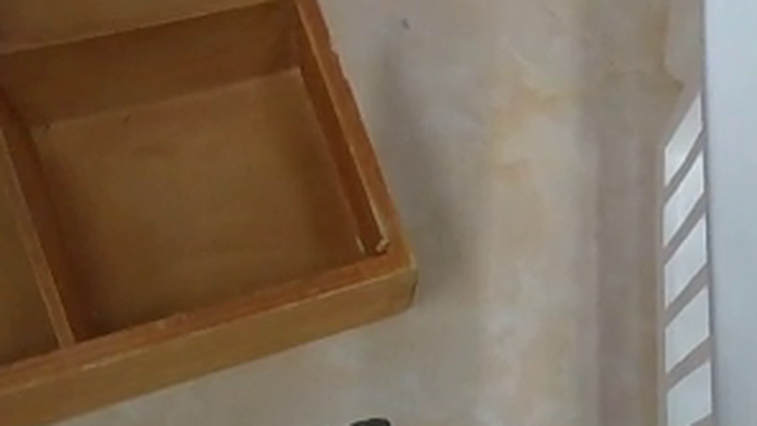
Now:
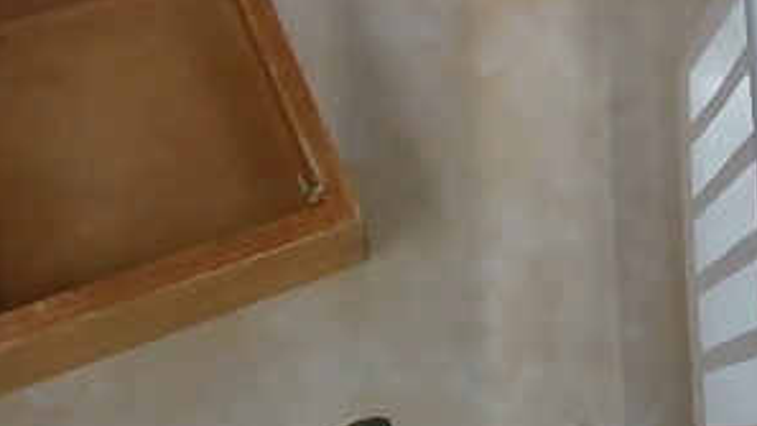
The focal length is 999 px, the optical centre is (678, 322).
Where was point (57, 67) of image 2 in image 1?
[166, 143]
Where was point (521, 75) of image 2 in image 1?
[540, 164]
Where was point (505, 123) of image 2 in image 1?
[526, 202]
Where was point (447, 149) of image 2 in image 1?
[478, 221]
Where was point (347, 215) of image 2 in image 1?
[405, 263]
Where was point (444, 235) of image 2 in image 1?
[473, 292]
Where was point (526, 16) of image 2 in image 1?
[546, 117]
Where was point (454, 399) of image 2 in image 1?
out of view
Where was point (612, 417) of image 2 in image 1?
out of view
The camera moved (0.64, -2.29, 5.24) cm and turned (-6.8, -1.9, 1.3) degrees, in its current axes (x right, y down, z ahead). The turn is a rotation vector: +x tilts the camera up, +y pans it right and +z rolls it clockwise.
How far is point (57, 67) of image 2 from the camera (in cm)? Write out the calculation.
Same point in image 1: (166, 143)
Lens distortion: too large to triangulate
Estimated depth ~ 24.1 cm
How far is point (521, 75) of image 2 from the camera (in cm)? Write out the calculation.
Same point in image 1: (540, 164)
Lens distortion: small
Without the rotation = (540, 164) rotated by (6.8, 1.9, -1.3) degrees = (566, 43)
Parallax in x = 566 - 521 = 45 px
Pixels from centre = 566 - 678 = -112 px
Depth = (focal length * move right - pixels from centre * move ahead) / parallax = (999 * 0.64 - (-112) * 5.24) / 45 = (639.36 - (-586.88)) / 45 = 1226.24 / 45 = 27.2 cm
